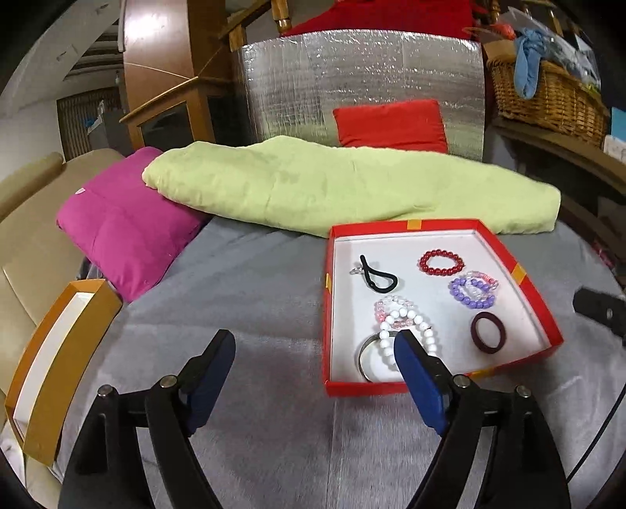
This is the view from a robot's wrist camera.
**Question:** Can you tell how far the spot at (364, 92) is from the camera?
**Answer:** about 71.2 centimetres

**Question:** Tell which is farther away: the spot at (446, 408) or the spot at (273, 348).
**Answer:** the spot at (273, 348)

**Question:** In this picture, how far from the camera is the spot at (493, 238)?
**Answer:** about 29.6 centimetres

**Question:** I want to know how far the spot at (401, 462) is from the camera.
**Answer:** about 13.1 centimetres

**Question:** Tell me how much more distant the spot at (294, 305) is than the spot at (418, 323).
**Answer:** about 5.8 centimetres

**Question:** The spot at (446, 408) from the spot at (364, 92), distance?
**Answer:** about 97.6 centimetres

